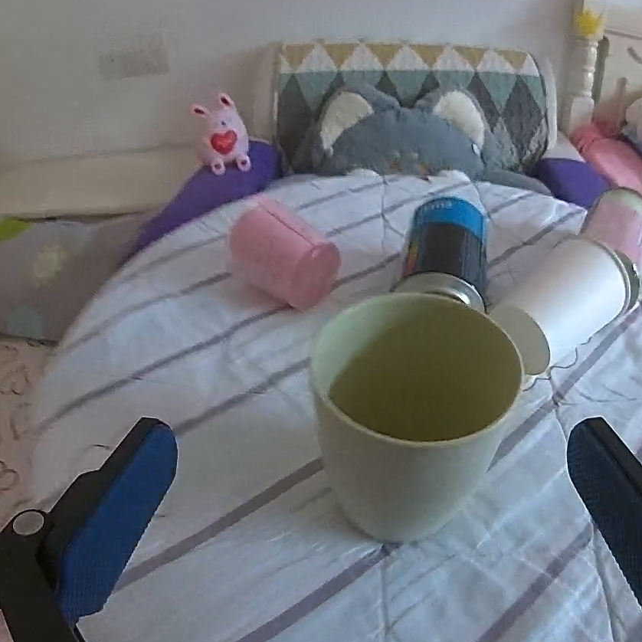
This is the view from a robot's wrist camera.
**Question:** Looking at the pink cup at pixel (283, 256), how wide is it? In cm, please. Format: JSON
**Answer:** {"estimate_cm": 6.0}

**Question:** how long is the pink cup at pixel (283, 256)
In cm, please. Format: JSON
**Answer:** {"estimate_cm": 8.9}

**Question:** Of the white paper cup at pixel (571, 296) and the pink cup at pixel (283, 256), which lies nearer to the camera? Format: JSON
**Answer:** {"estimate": "white paper cup"}

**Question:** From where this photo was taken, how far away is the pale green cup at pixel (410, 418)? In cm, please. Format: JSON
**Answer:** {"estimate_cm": 22.2}

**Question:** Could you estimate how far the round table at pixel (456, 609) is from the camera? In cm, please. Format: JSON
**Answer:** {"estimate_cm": 17.5}

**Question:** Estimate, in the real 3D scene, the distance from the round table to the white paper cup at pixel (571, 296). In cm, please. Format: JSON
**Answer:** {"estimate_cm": 19.8}

